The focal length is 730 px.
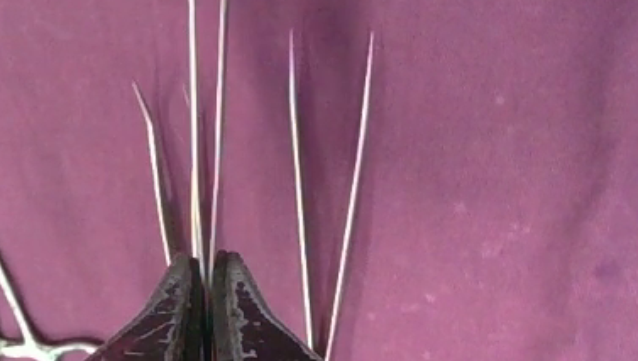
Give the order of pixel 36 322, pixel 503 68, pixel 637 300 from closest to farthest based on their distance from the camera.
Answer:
pixel 503 68 → pixel 637 300 → pixel 36 322

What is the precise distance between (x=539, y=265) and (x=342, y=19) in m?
0.077

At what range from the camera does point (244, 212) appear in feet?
0.602

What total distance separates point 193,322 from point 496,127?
0.300 ft

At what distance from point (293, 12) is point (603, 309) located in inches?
4.13

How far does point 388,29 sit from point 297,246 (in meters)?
0.060

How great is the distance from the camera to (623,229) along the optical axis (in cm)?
17.8

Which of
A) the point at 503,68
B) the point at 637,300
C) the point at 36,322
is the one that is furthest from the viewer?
the point at 36,322

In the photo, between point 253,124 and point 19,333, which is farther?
point 19,333

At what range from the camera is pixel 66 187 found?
18.5cm

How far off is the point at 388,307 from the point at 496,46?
0.073 m

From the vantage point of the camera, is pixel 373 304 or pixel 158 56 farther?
pixel 373 304

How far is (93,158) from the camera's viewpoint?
18.0 centimetres

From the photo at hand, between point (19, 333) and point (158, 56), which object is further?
point (19, 333)

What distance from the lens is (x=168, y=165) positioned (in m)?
0.179

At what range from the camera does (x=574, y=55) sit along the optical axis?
159 millimetres

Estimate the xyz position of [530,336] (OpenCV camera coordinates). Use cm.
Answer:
(5.3, 3.9, 19.4)

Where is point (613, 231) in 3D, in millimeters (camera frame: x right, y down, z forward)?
(67, 12, 178)

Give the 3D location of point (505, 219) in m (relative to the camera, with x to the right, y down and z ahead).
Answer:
(0.043, 0.009, 0.179)

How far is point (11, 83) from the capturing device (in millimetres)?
172

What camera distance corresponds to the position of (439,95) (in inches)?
6.52

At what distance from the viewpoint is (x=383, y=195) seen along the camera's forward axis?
17.8 cm

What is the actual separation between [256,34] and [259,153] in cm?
2.9
